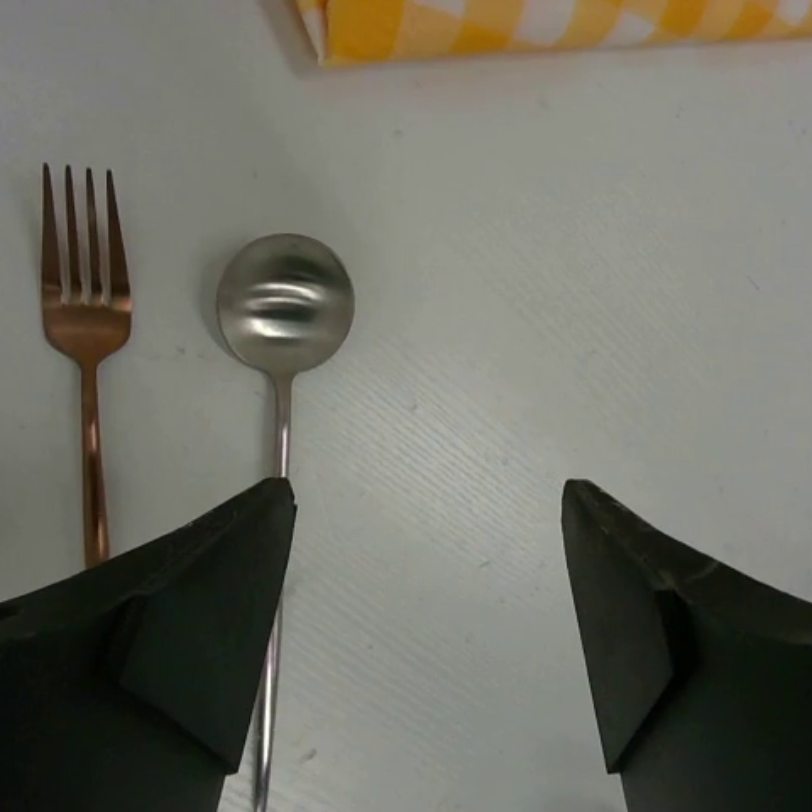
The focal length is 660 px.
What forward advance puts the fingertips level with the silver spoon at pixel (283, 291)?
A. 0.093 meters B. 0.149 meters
A
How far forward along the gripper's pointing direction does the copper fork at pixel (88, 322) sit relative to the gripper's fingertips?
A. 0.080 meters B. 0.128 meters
A
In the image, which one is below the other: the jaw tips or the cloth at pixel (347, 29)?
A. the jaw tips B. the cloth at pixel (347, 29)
A
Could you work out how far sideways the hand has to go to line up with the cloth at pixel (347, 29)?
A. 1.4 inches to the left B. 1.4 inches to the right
A
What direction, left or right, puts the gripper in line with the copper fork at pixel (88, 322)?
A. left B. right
A
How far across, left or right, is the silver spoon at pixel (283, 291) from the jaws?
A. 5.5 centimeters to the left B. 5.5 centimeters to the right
A
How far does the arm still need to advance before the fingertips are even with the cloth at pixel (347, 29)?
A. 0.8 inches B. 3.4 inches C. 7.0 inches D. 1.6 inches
C
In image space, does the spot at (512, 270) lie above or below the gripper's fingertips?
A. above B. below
A
